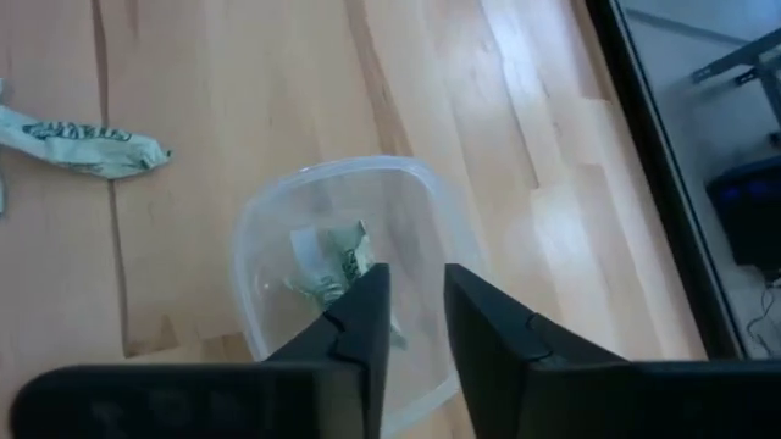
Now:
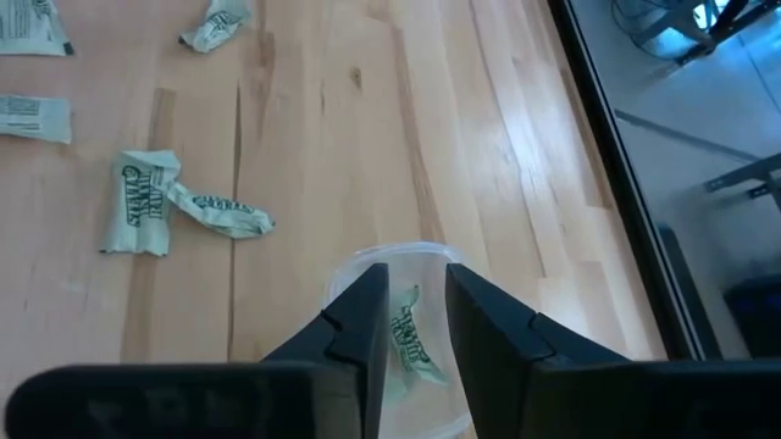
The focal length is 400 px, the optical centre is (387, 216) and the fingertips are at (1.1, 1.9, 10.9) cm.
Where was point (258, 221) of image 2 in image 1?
[140, 151]
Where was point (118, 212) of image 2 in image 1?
out of view
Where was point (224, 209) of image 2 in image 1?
[82, 139]
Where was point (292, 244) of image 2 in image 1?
[199, 176]
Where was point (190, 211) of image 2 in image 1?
[23, 146]
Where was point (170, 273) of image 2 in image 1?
[15, 236]
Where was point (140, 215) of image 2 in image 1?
out of view
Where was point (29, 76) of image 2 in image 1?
out of view
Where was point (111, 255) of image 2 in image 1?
out of view
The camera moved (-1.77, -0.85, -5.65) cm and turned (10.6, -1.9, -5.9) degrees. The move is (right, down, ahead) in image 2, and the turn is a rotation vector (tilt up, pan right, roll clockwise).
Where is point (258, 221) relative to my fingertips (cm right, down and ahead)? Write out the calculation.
Same point in image 1: (140, 151)
Lens distortion: small
Without the rotation = (140, 151) rotated by (-10.6, 1.9, 5.9) degrees = (166, 203)
Disparity in x = 166 - 258 = -92 px
Pixels from centre = 166 - 387 = -221 px
Depth = (focal length * move right - pixels from centre * move ahead) / disparity = (400 * (-1.77) - (-221) * (-5.65)) / (-92) = (-708 - 1248.65) / (-92) = -1956.65 / (-92) = 21.3 cm
Right of the camera = (x - centre x) * depth / focal length = (258 - 387) * 21.3 / 400 = -6.9 cm
Down from the camera = (y - centre y) * depth / focal length = (221 - 216) * 21.3 / 400 = 0.3 cm
Offset = (right, down, depth) - fingertips = (-6.9, 0.3, 21.3) - (1.1, 1.9, 10.9) = (-8.0, -1.6, 10.4) cm
Would closing now pinch that exact spot? no
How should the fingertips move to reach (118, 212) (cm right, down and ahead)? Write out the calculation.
Same point in image 1: out of view, so can't triangulate
Depth by eye: about 18.6 cm
Right of the camera = (x - centre x) * depth / focal length = (118 - 387) * 18.6 / 400 = -12.5 cm
Down from the camera = (y - centre y) * depth / focal length = (212 - 216) * 18.6 / 400 = -0.2 cm
Offset = (right, down, depth) - fingertips = (-12.5, -0.2, 18.6) - (1.1, 1.9, 10.9) = (-13.6, -2.1, 7.7) cm
Would closing now pinch that exact spot? no
